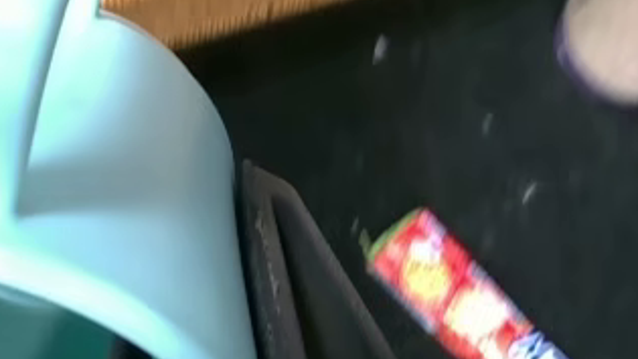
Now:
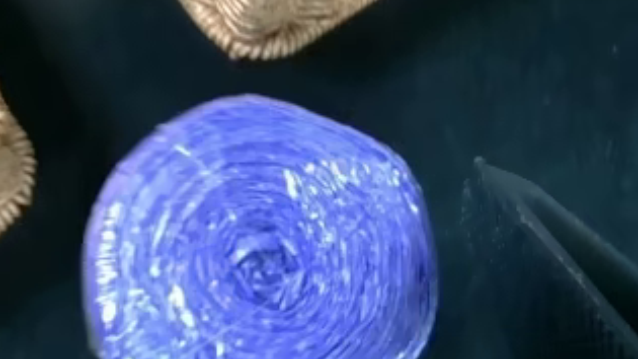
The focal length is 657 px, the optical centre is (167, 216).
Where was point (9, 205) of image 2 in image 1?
out of view
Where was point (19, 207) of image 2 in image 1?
out of view
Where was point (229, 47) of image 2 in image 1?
out of view
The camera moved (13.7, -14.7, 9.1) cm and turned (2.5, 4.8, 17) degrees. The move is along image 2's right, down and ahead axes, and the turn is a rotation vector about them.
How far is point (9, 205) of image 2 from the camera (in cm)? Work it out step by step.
Match in image 1: out of view, so can't triangulate
Depth ~ 21.4 cm
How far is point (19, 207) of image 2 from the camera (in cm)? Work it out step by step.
Match in image 1: out of view, so can't triangulate
Depth ~ 21.9 cm
